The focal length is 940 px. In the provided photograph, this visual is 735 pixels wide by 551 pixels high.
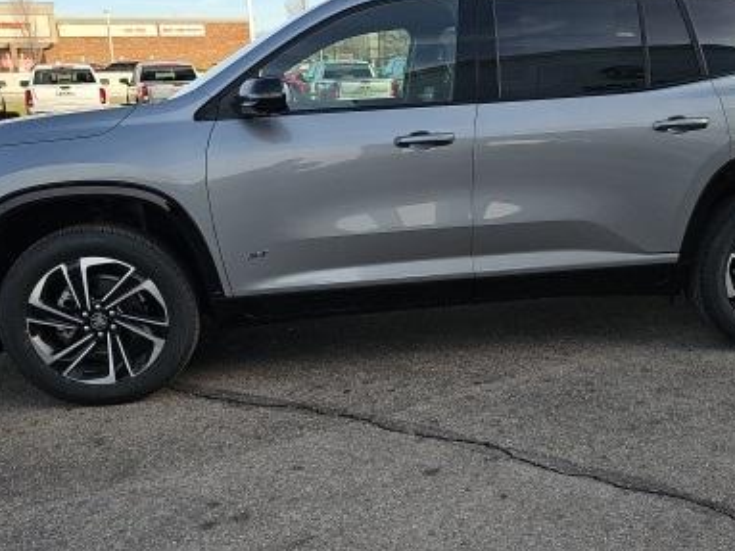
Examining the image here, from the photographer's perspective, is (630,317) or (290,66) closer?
(290,66)

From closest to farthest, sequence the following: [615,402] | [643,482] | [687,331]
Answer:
[643,482] < [615,402] < [687,331]

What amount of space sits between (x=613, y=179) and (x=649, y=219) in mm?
286

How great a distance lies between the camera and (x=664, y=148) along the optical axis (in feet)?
14.2

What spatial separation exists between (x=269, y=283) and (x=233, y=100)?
32.2 inches

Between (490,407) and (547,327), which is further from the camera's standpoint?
(547,327)

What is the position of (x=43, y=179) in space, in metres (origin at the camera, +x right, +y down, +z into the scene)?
(-1.35, -0.40, 4.09)

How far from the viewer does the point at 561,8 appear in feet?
14.4

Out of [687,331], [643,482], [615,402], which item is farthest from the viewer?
[687,331]

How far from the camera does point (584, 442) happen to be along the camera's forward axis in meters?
3.62

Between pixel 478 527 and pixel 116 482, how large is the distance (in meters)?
1.38

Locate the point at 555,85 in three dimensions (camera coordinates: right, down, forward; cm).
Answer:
(88, -89, 433)

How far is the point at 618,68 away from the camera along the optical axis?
14.4ft

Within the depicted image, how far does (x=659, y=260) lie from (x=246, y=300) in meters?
1.99

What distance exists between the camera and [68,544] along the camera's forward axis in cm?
312

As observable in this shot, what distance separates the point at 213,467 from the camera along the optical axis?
143 inches

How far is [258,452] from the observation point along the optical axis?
12.3 feet

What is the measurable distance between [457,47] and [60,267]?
2.01 meters

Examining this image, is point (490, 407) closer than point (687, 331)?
Yes

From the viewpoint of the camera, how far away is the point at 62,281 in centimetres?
423

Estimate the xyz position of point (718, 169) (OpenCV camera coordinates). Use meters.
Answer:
(1.69, -0.51, 4.41)

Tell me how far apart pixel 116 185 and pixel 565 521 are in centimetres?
236

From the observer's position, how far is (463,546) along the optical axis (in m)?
2.93
